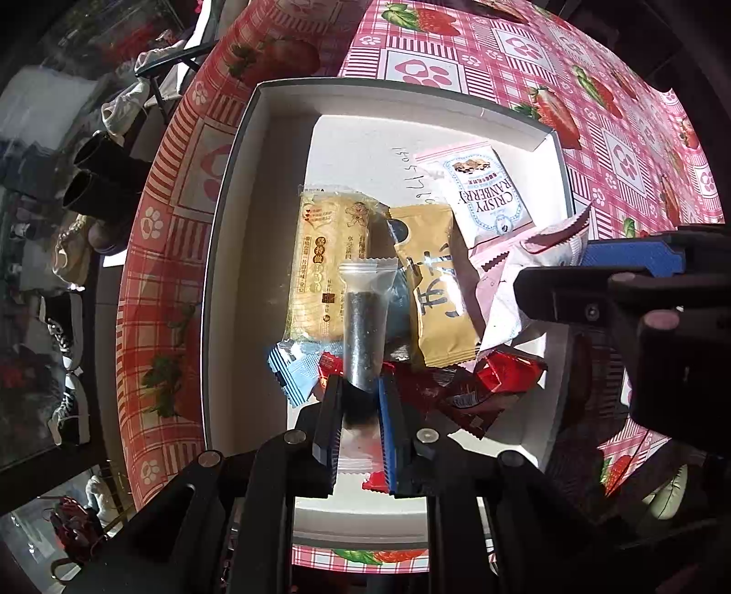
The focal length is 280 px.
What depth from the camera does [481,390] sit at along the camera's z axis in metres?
0.144

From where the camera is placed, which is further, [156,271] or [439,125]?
[439,125]

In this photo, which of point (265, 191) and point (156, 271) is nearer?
point (156, 271)

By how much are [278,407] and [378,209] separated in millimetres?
135

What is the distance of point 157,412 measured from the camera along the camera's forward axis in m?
0.131

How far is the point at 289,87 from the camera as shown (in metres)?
0.134

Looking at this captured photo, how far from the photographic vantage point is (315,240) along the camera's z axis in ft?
0.476

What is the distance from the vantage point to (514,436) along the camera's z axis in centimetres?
16.5

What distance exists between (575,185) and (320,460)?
0.267m

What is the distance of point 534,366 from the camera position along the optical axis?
13.8 cm

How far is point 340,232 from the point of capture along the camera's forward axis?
14.5 cm

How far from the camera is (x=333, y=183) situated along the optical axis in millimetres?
164

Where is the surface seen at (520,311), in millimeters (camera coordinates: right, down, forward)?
(62, 0, 96)

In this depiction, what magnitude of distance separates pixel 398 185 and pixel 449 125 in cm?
6.7

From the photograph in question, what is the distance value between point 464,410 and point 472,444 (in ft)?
0.126

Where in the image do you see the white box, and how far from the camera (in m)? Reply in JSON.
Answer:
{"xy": [256, 256], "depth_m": 0.162}

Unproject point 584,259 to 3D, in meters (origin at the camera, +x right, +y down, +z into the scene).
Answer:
(0.098, -0.022, 0.091)

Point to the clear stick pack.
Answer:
(363, 320)

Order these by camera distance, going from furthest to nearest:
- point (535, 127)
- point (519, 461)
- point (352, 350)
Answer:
1. point (535, 127)
2. point (352, 350)
3. point (519, 461)
